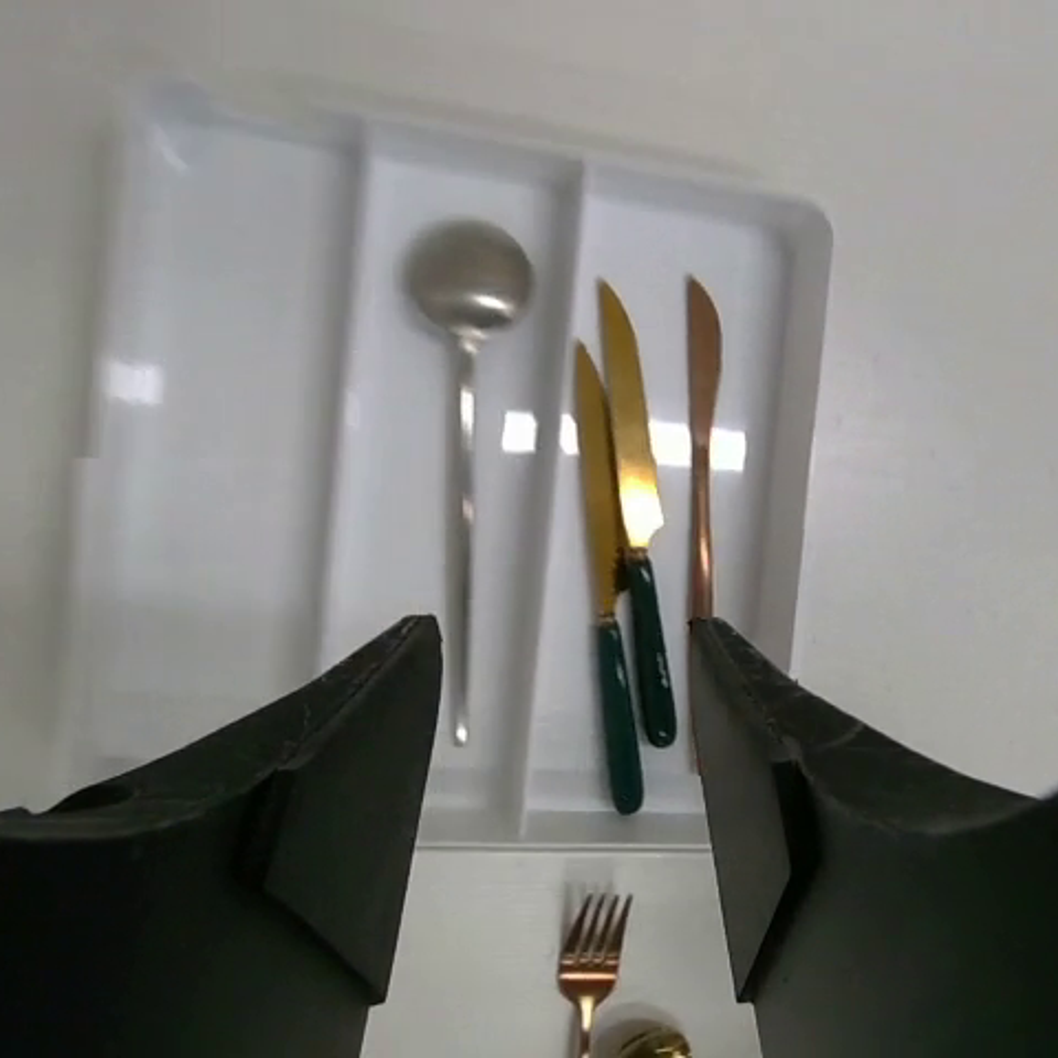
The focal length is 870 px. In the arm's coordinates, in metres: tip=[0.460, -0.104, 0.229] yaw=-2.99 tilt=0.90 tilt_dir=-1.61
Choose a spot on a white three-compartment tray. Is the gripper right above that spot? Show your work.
White three-compartment tray: pixel (265, 523)
Spot straight below the gripper: (459, 576)
Error right in the picture ≈ -0.075 m
Error up in the picture ≈ 0.022 m
Picture right, in the arm's axes = (cos(yaw), sin(yaw)) = (cos(-2.99), sin(-2.99)) = (-0.989, -0.151)
Picture up, in the arm's axes = (-sin(yaw), cos(yaw)) = (0.151, -0.989)
Move = error right × picture right + error up × picture up = -0.075 × (-0.989, -0.151) + 0.022 × (0.151, -0.989) = (0.077, -0.010) m
Goal = tip + move = (0.460, -0.104) + (0.077, -0.010) = (0.537, -0.114) m
Length of the move = √(0.077² + (-0.010)²) = 0.078 m
Lined up (within 0.02 m)? 0.078 ≥ 0.02, so no
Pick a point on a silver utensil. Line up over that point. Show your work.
Silver utensil: pixel (466, 270)
Spot straight below the gripper: (459, 576)
Error right in the picture ≈ 0.002 m
Error up in the picture ≈ 0.120 m
Picture right, in the arm's axes = (cos(yaw), sin(yaw)) = (cos(-2.99), sin(-2.99)) = (-0.989, -0.151)
Picture up, in the arm's axes = (-sin(yaw), cos(yaw)) = (0.151, -0.989)
Move = error right × picture right + error up × picture up = 0.002 × (-0.989, -0.151) + 0.120 × (0.151, -0.989) = (0.016, -0.119) m
Goal = tip + move = (0.460, -0.104) + (0.016, -0.119) = (0.476, -0.223) m
Length of the move = √(0.016² + (-0.119)²) = 0.120 m
Already lined up (within 0.02 m)? 0.120 ≥ 0.02, so no
